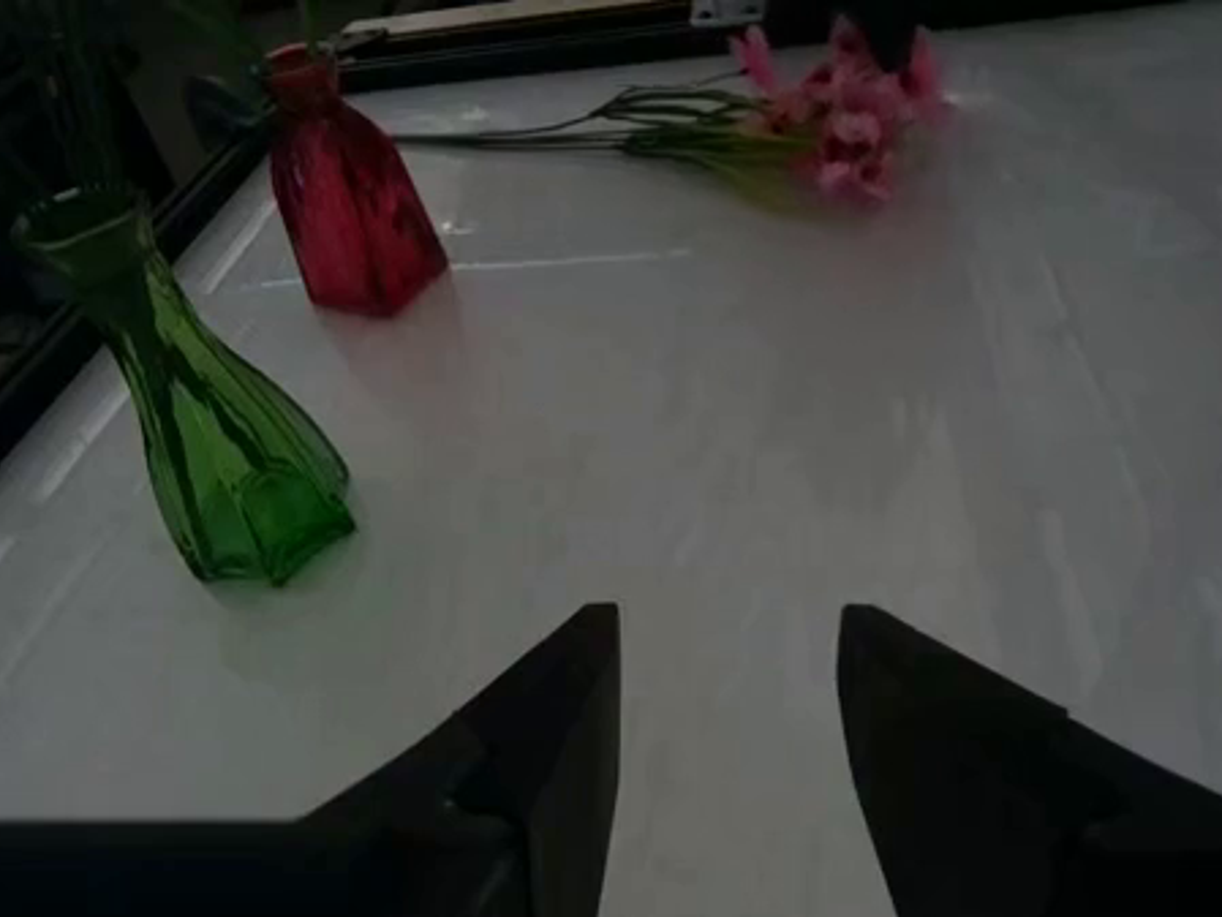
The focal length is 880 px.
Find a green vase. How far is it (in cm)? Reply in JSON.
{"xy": [246, 463], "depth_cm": 28.8}
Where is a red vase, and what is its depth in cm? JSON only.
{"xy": [366, 243], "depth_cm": 39.4}
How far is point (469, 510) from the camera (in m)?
0.321
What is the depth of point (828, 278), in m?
0.394
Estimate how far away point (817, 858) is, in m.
0.218
